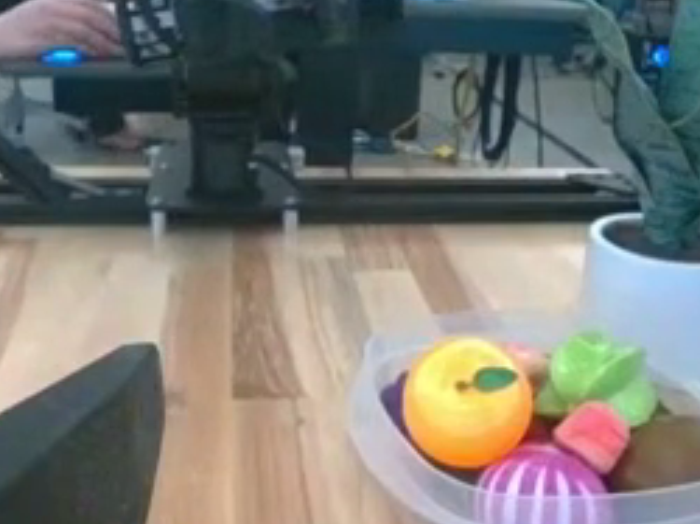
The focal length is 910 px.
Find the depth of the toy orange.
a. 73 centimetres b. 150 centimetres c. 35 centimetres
c.
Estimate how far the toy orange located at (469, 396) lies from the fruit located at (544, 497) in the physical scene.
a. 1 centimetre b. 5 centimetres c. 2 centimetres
b.
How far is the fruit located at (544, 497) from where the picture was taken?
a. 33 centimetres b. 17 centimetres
a.
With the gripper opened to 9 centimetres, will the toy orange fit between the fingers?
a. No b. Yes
b.
